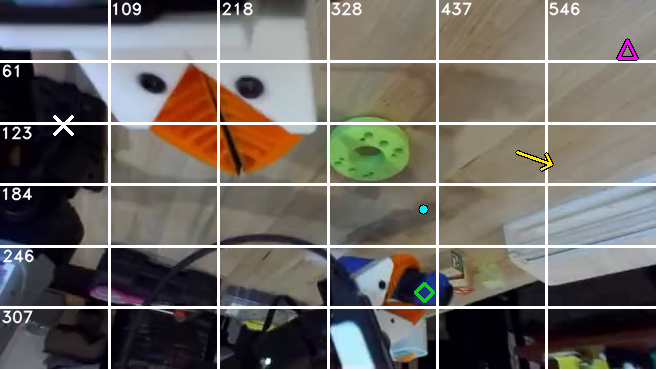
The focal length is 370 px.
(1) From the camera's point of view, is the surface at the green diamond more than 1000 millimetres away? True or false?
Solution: false
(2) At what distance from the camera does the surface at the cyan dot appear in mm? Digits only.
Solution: 507
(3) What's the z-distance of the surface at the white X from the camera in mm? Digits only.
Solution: 419
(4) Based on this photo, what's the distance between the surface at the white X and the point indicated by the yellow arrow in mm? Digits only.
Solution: 546
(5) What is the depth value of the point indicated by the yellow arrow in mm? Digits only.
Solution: 411
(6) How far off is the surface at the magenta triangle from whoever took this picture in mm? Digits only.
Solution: 296
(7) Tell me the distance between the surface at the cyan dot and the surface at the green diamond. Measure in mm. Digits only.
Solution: 130
